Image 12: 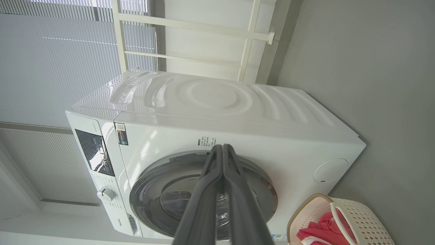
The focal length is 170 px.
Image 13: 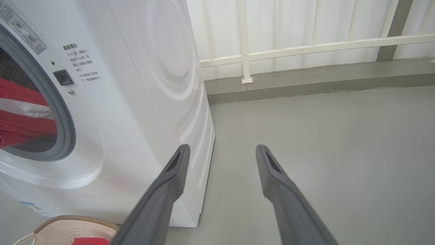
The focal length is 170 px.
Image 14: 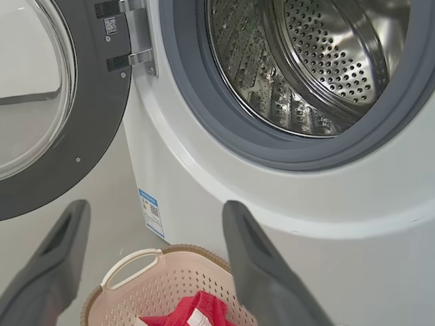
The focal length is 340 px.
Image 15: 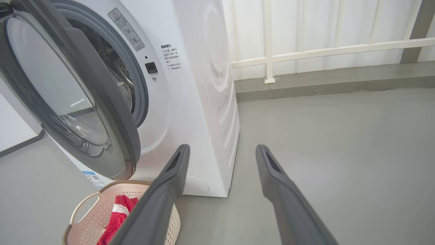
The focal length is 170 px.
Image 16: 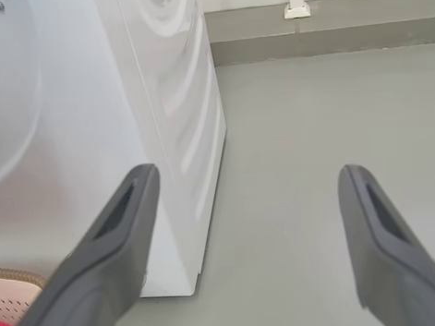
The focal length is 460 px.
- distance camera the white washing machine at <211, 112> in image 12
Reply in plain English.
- It's about 50.3cm away.
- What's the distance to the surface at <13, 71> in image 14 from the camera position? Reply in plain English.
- About 40.3cm from the camera.
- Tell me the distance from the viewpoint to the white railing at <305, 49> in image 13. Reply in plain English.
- Around 100.2cm.
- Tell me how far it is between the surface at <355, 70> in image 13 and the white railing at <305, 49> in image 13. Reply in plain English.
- They're about 34.7cm apart.
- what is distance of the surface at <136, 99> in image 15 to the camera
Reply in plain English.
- Approximately 42.0cm.
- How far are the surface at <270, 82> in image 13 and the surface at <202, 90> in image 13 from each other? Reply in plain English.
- Roughly 61.4cm.
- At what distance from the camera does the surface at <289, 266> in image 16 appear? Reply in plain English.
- Approximately 69.1cm.
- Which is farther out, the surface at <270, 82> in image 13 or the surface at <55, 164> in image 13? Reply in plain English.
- I'd go with the surface at <270, 82> in image 13.
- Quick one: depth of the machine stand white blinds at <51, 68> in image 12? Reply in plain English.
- I'd estimate 118.3cm.
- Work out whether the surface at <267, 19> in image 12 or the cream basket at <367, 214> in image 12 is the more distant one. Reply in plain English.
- The surface at <267, 19> in image 12 is the farther one.
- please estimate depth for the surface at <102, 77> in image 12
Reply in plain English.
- I'd say 124.6cm.
